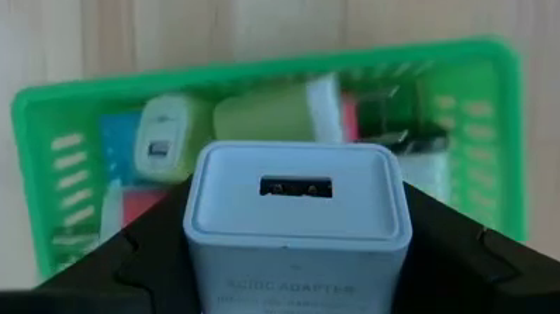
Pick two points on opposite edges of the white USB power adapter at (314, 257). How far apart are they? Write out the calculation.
Physical size ≈ 3.4 cm
Edge pixels: (191, 255), (402, 259)
Apparent size = √((402 - 191)² + (259 - 255)²) = 211 px
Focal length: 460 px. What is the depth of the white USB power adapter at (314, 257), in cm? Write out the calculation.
Depth = focal length · physical size / apparent size = 460 · 3.4 / 211 = 7.4 cm
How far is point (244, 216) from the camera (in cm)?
7.6
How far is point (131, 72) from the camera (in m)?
0.207
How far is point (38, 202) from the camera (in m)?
0.161
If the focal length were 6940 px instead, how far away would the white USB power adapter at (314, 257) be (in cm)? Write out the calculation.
Depth = focal length · physical size / apparent size = 6940 · 3.4 / 211 = 111.8 cm
